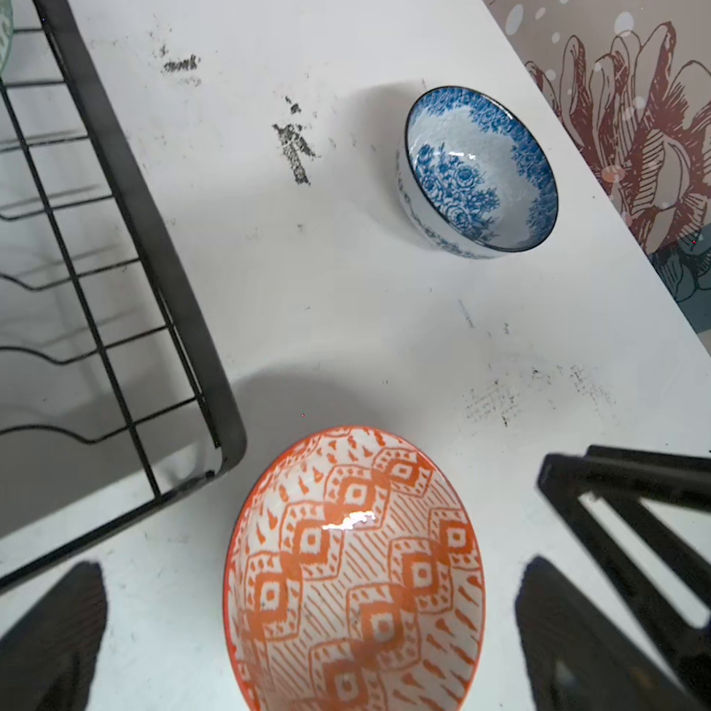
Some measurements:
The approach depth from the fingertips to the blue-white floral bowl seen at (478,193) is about 30 centimeters.
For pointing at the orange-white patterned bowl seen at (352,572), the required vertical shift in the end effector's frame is down.
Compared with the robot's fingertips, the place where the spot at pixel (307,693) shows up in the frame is lower.
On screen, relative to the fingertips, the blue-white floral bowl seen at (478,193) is higher.
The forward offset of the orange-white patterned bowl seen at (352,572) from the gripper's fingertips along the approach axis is 10 centimeters.
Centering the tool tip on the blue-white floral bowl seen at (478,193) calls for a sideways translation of 13 centimeters right.
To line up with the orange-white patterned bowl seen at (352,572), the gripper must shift right.
